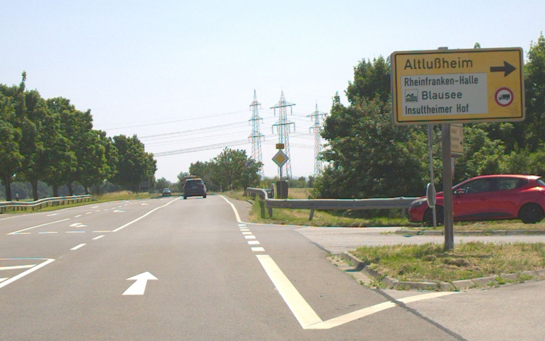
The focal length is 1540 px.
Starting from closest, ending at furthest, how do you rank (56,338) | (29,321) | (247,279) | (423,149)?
(56,338)
(29,321)
(247,279)
(423,149)

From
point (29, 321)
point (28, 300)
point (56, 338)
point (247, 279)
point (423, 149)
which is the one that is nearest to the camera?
point (56, 338)

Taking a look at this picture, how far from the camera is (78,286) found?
2162 cm

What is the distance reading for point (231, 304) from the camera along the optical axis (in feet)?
60.1

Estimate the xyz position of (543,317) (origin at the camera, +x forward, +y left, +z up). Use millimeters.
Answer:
(16891, -2963, -1602)

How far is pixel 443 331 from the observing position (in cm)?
1524

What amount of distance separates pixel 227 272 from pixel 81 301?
19.0 ft

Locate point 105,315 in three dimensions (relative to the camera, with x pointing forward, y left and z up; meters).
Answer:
(16.93, 1.85, -1.60)

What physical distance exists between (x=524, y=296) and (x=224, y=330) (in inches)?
225

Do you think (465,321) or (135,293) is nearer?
(465,321)

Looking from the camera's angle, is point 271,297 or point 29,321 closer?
point 29,321

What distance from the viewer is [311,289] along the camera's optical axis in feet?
67.8

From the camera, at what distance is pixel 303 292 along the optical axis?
20.1m

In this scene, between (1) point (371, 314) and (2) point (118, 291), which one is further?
(2) point (118, 291)

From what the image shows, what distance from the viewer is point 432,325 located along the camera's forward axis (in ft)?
52.1

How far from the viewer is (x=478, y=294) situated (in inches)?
781

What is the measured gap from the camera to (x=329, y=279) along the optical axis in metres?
22.6

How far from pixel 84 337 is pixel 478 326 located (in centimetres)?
409

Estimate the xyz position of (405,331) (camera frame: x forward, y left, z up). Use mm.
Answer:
(15211, -1316, -1580)

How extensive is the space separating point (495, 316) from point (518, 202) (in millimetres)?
25754

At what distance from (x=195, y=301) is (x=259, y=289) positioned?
1953 millimetres

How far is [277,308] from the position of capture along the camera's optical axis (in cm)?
1792

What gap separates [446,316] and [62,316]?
425cm
